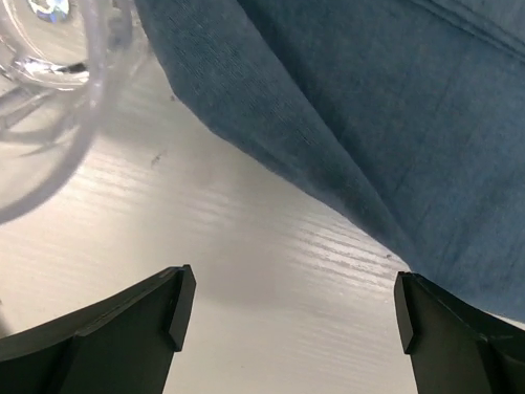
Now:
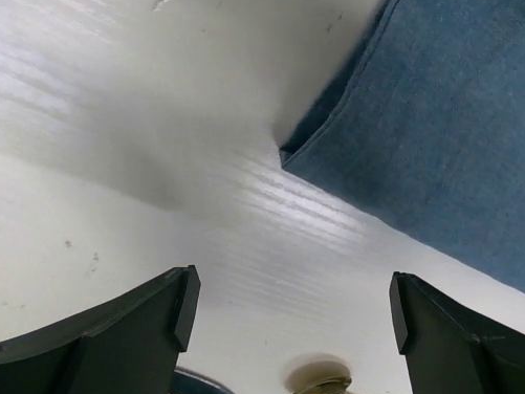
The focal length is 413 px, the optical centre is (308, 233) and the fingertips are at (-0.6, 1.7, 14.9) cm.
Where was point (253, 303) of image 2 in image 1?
[262, 366]
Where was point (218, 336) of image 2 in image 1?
out of view
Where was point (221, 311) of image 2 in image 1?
[237, 376]
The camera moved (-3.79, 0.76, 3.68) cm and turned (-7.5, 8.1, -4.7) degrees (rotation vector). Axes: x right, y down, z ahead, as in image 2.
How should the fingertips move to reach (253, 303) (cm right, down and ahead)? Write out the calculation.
Match in image 1: (262, 366)
Lens distortion: small
Corrected for the turn = (262, 366) rotated by (7.5, -8.1, 4.7) degrees = (195, 305)
Parallax in x = 195 − 253 = -58 px
Pixels from centre = 195 − 308 = -113 px
Depth = (focal length × move right − pixels from centre × move ahead) ÷ parallax = (413 × (-3.79) − (-113) × 3.68) ÷ (-58) = (-1565.27 − (-415.84)) ÷ (-58) = -1149.43 ÷ (-58) = 19.8 cm
Right of the camera = (x − centre x) × depth ÷ focal length = (253 − 308) × 19.8 ÷ 413 = -2.6 cm
Down from the camera = (y − centre y) × depth ÷ focal length = (303 − 233) × 19.8 ÷ 413 = 3.4 cm
Offset = (right, down, depth) − fingertips = (-2.6, 3.4, 19.8) − (-0.6, 1.7, 14.9) = (-2.0, 1.7, 4.9) cm
Between the fingers? no
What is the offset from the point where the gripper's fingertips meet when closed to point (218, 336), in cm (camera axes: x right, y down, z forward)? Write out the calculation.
Match in image 1: out of view, so can't triangulate
Estimated depth ≈ 21.3 cm
Right of the camera = (x − centre x) × depth ÷ focal length = (218 − 308) × 21.3 ÷ 413 = -4.6 cm
Down from the camera = (y − centre y) × depth ÷ focal length = (336 − 233) × 21.3 ÷ 413 = 5.3 cm
Offset = (right, down, depth) − fingertips = (-4.6, 5.3, 21.3) − (-0.6, 1.7, 14.9) = (-4.0, 3.6, 6.4) cm
Between the fingers? no
